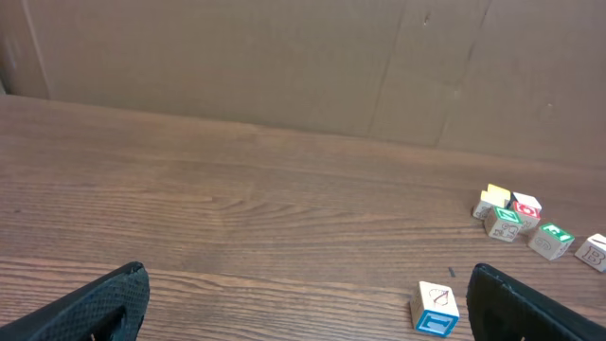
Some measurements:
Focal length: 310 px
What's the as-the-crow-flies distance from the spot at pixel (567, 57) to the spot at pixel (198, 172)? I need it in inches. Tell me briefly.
Roughly 26.6 inches in a straight line.
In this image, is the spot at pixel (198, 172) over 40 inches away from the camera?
No.
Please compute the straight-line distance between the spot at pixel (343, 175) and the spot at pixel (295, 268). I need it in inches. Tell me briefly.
They're about 8.3 inches apart.
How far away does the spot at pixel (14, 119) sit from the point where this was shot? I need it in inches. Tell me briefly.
Close to 19.7 inches.
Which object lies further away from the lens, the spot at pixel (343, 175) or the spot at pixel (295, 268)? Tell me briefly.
My answer is the spot at pixel (343, 175).
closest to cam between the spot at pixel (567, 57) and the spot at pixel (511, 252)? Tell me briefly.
The spot at pixel (511, 252), I think.
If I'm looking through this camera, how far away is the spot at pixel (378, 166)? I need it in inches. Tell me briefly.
I'd estimate 21.0 inches.
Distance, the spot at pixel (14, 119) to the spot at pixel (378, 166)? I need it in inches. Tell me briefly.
I get 24.0 inches.
